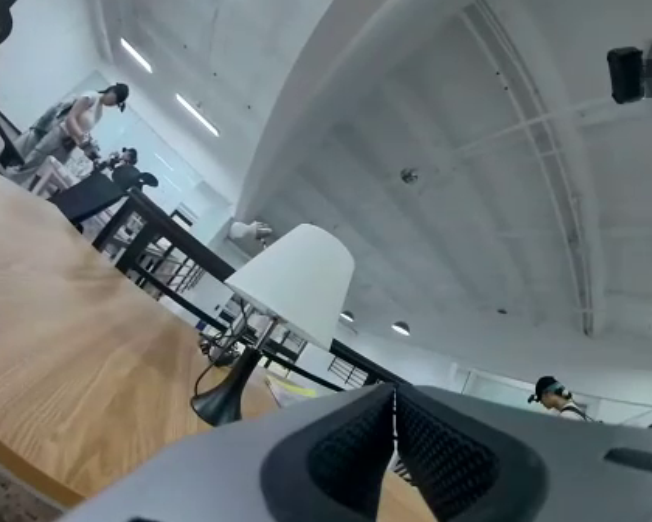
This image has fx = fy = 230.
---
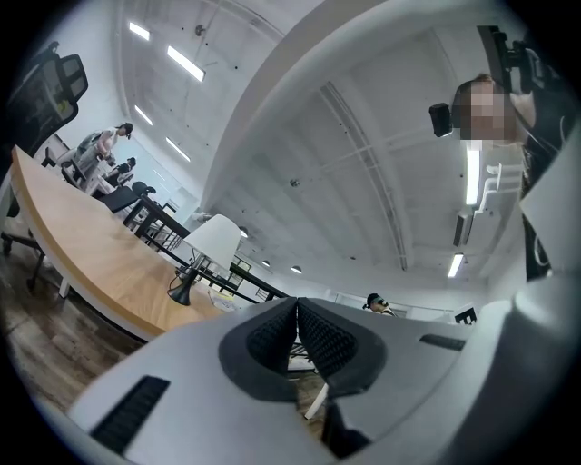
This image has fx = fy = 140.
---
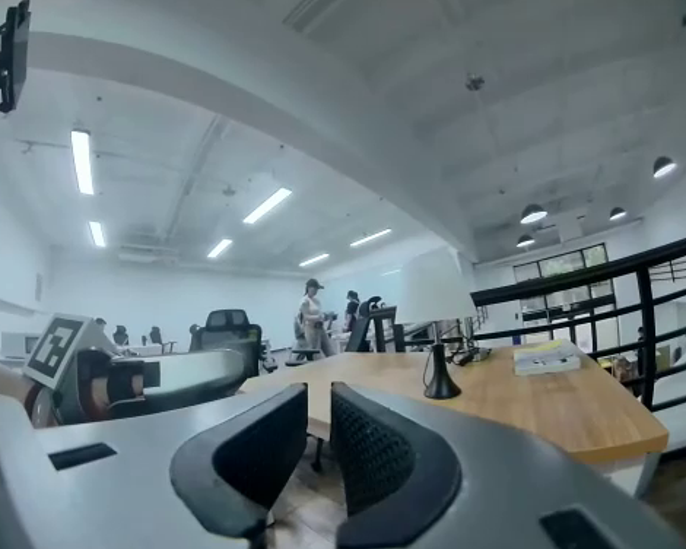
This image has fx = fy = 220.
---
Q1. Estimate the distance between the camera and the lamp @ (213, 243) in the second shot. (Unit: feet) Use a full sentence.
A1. From the lens, the lamp @ (213, 243) in the second shot is about 1.5 ft away.

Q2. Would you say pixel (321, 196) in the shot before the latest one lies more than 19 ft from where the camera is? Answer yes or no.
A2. no

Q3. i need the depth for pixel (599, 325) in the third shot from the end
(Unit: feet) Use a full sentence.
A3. Pixel (599, 325) in the third shot from the end has a depth from the camera of 7.7 ft.

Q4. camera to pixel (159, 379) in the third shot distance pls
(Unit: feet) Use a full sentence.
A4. The camera depth at pixel (159, 379) in the third shot is 0.4 ft.

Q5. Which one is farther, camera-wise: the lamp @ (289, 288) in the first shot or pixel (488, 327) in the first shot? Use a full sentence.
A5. Depth comparison of the lamp @ (289, 288) in the first shot and pixel (488, 327) in the first shot: the farther is pixel (488, 327) in the first shot.

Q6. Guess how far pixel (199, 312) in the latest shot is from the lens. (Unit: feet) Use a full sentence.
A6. From where the picture was taken, pixel (199, 312) in the latest shot is about 17.5 ft away.

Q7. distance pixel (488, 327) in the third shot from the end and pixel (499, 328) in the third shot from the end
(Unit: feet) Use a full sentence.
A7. Measured point to point, pixel (488, 327) in the third shot from the end and pixel (499, 328) in the third shot from the end are 0.9 ft apart.

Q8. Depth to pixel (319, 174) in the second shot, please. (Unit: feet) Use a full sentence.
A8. Pixel (319, 174) in the second shot lies at roughly 9.6 ft from the camera.

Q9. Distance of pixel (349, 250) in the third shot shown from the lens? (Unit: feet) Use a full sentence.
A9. The z-distance from the camera to pixel (349, 250) in the third shot shown is 22.7 ft.

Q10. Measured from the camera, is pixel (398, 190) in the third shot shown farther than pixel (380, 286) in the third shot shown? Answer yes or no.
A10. no

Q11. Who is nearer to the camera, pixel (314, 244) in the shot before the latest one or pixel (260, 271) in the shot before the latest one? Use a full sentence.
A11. Between pixel (314, 244) in the shot before the latest one and pixel (260, 271) in the shot before the latest one, the one closer to the camera is pixel (314, 244) in the shot before the latest one.

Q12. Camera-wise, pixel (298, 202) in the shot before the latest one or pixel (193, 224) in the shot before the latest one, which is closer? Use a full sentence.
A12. For pixel (298, 202) in the shot before the latest one versus pixel (193, 224) in the shot before the latest one, closer to the camera is pixel (298, 202) in the shot before the latest one.

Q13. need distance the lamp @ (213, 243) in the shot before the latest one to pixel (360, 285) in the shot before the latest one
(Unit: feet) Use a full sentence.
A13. Between the lamp @ (213, 243) in the shot before the latest one and pixel (360, 285) in the shot before the latest one, the distance is 19.1 ft.

